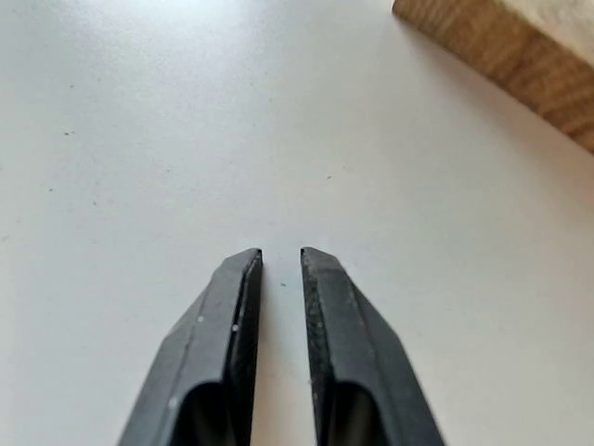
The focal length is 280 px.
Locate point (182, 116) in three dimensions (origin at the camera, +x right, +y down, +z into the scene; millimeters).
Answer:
(-44, -49, 113)

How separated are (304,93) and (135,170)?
2.94 inches

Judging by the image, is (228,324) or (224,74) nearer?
(228,324)

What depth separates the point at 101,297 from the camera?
9.2cm

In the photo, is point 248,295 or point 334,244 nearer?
point 248,295

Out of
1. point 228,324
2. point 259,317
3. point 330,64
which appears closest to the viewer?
point 228,324

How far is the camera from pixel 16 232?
95mm

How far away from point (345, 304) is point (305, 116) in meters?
0.083

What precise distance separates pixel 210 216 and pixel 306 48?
3.43 inches

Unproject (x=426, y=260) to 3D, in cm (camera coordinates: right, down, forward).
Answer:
(4.8, 0.8, 10.1)

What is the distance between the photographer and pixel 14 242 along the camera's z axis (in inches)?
3.71

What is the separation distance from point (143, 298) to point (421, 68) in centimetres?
14.9

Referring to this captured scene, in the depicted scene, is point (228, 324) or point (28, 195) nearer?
point (228, 324)

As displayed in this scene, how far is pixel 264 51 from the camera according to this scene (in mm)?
124

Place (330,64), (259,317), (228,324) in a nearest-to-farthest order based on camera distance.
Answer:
1. (228,324)
2. (259,317)
3. (330,64)

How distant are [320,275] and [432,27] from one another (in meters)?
0.131

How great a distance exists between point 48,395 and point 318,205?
4.09 inches

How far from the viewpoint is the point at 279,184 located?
10.7 centimetres

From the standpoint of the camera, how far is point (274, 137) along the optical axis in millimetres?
112

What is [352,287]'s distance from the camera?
72 mm

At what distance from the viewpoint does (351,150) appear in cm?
11.2

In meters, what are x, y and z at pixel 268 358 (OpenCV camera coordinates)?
(-0.007, 0.036, 0.086)

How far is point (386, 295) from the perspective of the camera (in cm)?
9.8
